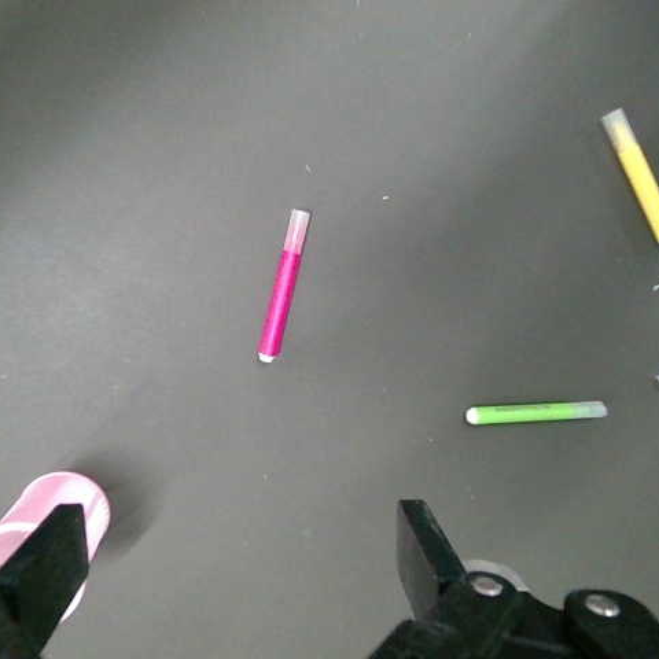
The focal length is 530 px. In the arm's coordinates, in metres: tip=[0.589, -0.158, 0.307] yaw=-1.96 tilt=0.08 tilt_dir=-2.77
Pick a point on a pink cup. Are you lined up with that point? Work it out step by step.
Pink cup: at (55, 488)
Where the gripper would land: (246, 353)
Error right in the image ≈ -0.168 m
Error up in the image ≈ -0.108 m
Image right, in the arm's axes = (cos(yaw), sin(yaw)) = (cos(-1.96), sin(-1.96)) = (-0.379, -0.925)
Image up, in the arm's axes = (-sin(yaw), cos(yaw)) = (0.925, -0.379)
Move = error right * image right + error up * image up = -0.168 * (-0.379, -0.925) + (-0.108) * (0.925, -0.379) = (-0.036, 0.196) m
Target = tip + move = (0.589, -0.158) + (-0.036, 0.196) = (0.553, 0.038) m
Distance to move = sqrt((-0.036)^2 + 0.196^2) = 0.199 m
Lined up (within 0.02 m)? 0.199 >= 0.02, so no
